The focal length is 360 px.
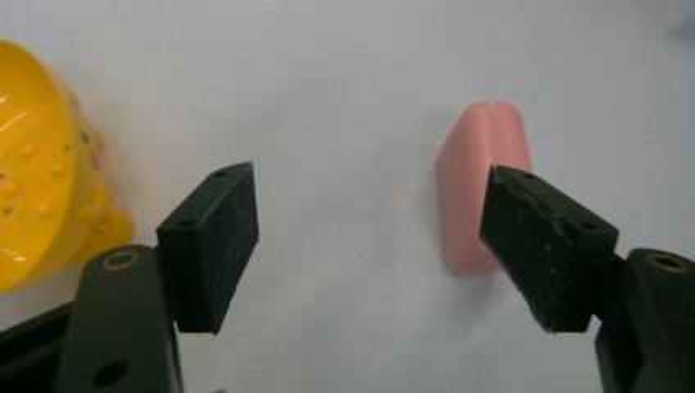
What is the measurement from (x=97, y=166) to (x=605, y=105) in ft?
1.009

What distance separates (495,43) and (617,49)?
9.5 cm

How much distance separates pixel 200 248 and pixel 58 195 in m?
0.146

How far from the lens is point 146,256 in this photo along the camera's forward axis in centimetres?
7.3

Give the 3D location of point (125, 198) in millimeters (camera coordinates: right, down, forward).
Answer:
(-124, 1, 197)

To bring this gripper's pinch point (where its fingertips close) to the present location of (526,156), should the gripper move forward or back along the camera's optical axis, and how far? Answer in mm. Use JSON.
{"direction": "forward", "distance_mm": 53}

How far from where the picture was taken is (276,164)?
211 millimetres

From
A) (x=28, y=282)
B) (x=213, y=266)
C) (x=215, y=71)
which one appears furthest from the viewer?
(x=215, y=71)

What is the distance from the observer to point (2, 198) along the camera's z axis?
16.9 cm

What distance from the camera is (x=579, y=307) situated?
77 mm

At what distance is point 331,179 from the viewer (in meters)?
0.209

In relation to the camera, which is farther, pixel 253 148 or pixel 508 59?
pixel 508 59

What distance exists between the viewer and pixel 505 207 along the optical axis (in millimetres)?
98

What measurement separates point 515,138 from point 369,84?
110mm

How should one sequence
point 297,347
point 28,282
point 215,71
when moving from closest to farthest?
point 28,282 < point 297,347 < point 215,71

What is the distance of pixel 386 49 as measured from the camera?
252 millimetres

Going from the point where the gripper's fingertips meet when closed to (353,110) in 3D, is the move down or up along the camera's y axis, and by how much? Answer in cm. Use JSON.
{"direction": "up", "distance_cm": 5.1}

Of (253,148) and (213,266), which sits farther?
(253,148)

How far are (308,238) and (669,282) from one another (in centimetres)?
15.3

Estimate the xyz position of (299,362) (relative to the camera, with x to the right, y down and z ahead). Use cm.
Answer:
(-2.3, 7.9, 16.9)

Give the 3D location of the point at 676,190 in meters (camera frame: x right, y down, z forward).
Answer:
(0.204, -0.004, 0.219)

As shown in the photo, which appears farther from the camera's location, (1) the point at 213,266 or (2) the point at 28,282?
(2) the point at 28,282

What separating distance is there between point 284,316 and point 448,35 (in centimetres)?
22.4

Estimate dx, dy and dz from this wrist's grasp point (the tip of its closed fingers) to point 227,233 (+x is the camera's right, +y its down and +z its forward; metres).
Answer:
(-0.035, 0.014, -0.020)

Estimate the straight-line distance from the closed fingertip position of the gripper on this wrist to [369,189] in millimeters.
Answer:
100

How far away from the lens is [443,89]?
241 mm

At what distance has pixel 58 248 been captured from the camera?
0.135 m
